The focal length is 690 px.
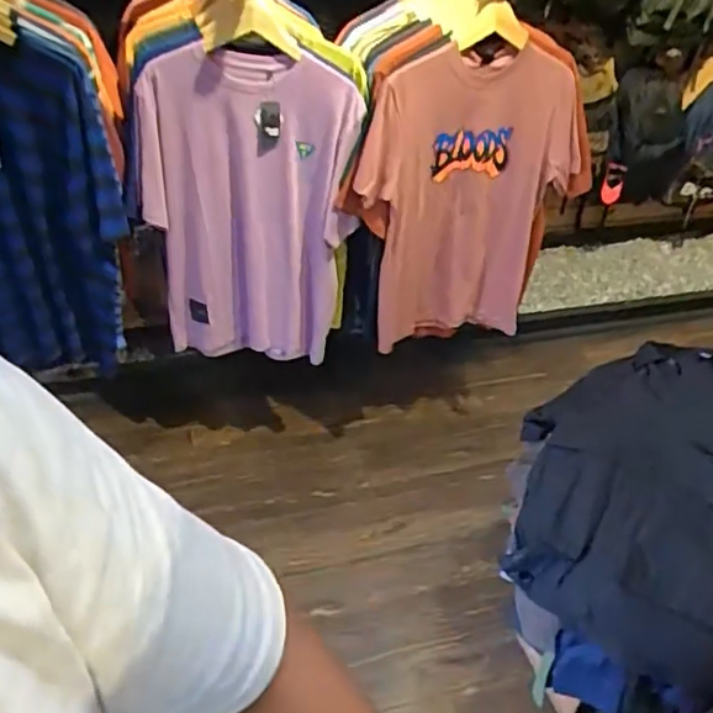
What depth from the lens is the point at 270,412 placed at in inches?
87.80

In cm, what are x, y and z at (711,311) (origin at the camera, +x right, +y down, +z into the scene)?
(124.8, -15.8, 243.1)

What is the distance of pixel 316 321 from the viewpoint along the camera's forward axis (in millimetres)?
1684

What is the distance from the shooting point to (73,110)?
4.692ft

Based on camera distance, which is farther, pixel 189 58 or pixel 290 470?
pixel 290 470

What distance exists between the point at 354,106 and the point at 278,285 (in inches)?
17.84

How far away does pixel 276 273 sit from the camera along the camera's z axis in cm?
163.9

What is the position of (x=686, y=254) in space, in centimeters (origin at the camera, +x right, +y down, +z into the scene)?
(120.3, -37.1, 251.8)

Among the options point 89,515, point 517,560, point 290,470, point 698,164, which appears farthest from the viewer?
point 698,164

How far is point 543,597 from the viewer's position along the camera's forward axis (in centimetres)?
116.6

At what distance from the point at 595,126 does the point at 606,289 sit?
1.781ft

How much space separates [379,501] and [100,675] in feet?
5.245

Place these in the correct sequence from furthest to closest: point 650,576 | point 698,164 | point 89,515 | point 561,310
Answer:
point 561,310, point 698,164, point 650,576, point 89,515

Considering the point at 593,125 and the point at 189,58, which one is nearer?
the point at 189,58

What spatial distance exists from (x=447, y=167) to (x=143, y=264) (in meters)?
0.751

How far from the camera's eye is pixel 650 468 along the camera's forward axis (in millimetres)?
1203

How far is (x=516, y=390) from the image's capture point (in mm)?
2233

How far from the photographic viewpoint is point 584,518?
113.6 centimetres

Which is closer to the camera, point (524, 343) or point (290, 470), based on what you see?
point (290, 470)

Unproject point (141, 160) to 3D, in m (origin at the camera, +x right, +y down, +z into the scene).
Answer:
(-0.474, -0.431, 1.522)

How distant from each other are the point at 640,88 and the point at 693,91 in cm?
18.7

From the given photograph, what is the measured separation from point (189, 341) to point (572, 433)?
991mm

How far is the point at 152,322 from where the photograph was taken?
1.860 m
